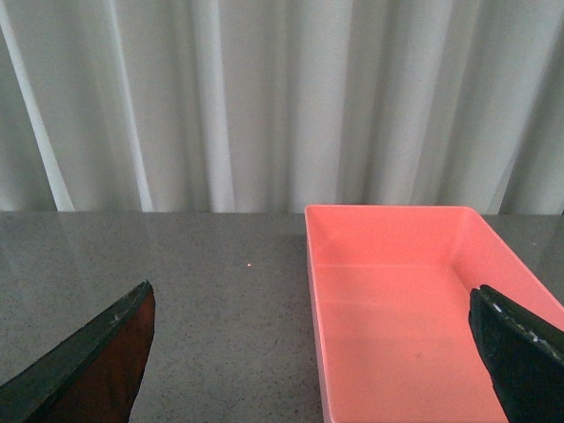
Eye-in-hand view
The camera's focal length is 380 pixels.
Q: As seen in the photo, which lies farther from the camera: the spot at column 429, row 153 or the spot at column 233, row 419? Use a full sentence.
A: Checking the spot at column 429, row 153 against the spot at column 233, row 419, the farther from the camera turns out to be the spot at column 429, row 153.
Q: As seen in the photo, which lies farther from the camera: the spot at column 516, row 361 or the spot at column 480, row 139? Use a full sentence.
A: Checking the spot at column 516, row 361 against the spot at column 480, row 139, the farther from the camera turns out to be the spot at column 480, row 139.
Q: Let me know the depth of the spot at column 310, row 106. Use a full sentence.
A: In this image, the depth of the spot at column 310, row 106 is roughly 63.4 centimeters.
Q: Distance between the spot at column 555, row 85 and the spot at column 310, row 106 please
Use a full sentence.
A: From the spot at column 555, row 85 to the spot at column 310, row 106 it is 40.9 centimeters.
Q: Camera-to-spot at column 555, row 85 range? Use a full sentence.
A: From the viewpoint of this photo, the spot at column 555, row 85 is 63.1 centimeters away.
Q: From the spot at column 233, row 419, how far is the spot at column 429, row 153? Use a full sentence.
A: The Euclidean distance from the spot at column 233, row 419 to the spot at column 429, row 153 measures 54.5 centimeters.
